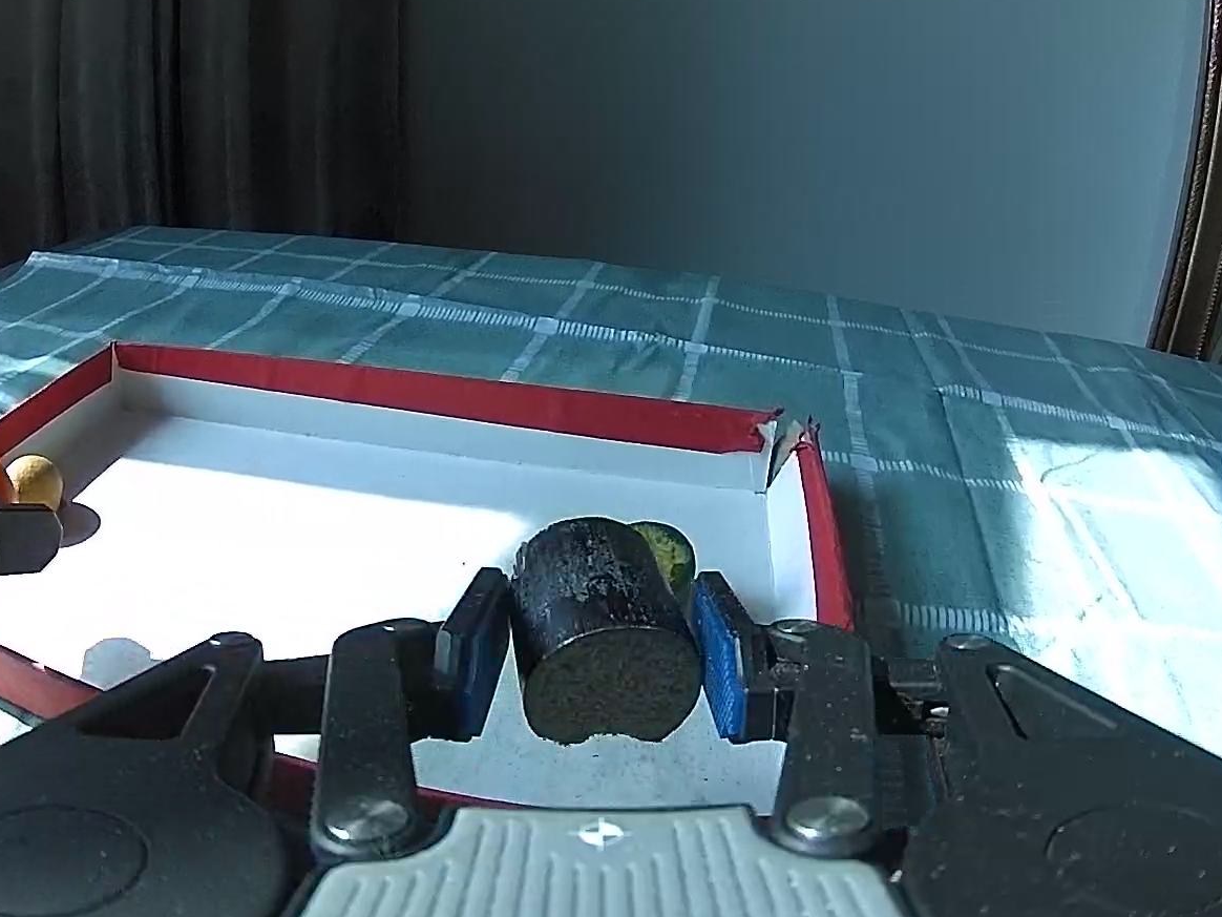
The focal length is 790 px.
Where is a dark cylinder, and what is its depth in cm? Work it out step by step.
Position in the image: (603, 641)
Opposite edges: (515, 644), (686, 620)
Apparent span = sqrt((686 - 515)**2 + (644 - 620)**2) = 173 px
Actual span ~ 2.8 cm
Distance from the camera = focal length * actual span / apparent span = 790 * 2.8 / 173 = 12.8 cm
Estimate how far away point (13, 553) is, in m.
0.147
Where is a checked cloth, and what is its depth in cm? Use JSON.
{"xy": [1028, 436], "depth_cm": 38.6}
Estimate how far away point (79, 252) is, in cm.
58.1
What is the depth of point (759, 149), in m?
1.053
